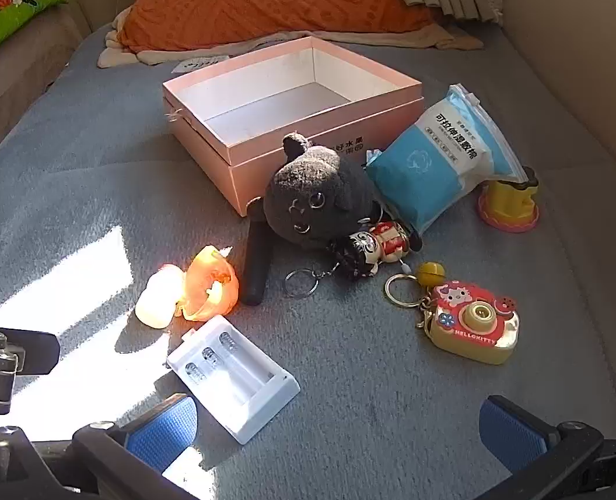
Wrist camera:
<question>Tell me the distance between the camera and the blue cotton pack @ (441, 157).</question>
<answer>31.5 centimeters</answer>
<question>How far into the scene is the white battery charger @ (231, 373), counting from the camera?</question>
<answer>23.7 centimeters</answer>
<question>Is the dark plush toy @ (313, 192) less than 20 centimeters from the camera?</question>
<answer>no</answer>
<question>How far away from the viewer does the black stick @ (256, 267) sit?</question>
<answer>29.1 centimeters</answer>
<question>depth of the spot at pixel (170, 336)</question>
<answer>26.2 centimeters</answer>
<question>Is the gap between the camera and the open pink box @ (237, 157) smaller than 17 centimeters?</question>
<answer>no</answer>
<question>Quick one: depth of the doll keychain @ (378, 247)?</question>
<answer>28.6 centimeters</answer>
